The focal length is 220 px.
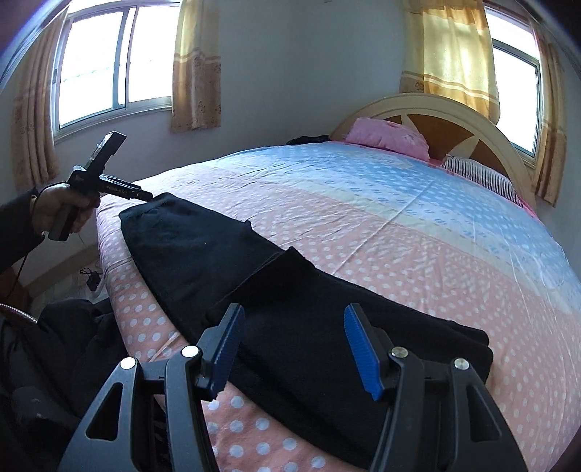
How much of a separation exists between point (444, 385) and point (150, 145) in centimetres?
173.2

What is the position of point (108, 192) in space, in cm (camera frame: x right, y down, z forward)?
(-29.4, -9.2, 25.7)

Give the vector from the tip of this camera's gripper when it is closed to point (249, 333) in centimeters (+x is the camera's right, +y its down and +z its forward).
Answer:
(-4.0, 3.7, 5.6)

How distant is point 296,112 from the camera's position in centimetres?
205.9

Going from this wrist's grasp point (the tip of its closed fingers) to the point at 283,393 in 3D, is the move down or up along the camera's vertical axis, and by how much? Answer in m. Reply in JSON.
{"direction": "down", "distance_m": 0.071}

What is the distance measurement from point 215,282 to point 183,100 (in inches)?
61.10

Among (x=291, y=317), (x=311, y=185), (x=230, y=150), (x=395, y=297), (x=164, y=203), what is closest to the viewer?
(x=291, y=317)

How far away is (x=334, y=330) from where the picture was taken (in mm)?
189

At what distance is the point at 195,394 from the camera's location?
6.1cm

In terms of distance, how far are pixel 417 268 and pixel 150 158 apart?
1656mm

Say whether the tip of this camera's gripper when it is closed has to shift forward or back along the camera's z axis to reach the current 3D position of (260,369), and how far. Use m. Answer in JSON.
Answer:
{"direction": "forward", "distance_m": 0.030}

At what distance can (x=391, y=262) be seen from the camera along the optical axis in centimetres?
29.5

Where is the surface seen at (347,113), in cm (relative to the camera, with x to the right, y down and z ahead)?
(50.6, -126.7, 175.7)

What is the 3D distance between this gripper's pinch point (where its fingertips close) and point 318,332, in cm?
7.3

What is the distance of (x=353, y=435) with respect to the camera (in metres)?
0.112

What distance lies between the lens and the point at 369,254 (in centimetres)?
31.1

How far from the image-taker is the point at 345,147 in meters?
1.228

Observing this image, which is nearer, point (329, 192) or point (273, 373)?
point (273, 373)

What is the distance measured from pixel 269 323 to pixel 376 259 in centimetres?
18.3

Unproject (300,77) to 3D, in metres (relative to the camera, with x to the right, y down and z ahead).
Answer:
(0.079, -1.805, 1.833)

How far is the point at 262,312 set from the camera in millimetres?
204

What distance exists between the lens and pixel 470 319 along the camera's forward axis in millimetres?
190

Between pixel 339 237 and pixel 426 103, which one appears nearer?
pixel 339 237

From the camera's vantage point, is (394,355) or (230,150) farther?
(230,150)

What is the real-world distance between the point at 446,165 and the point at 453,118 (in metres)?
0.502

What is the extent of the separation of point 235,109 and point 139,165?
2.943ft

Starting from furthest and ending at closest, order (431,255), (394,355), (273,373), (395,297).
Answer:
1. (431,255)
2. (395,297)
3. (273,373)
4. (394,355)
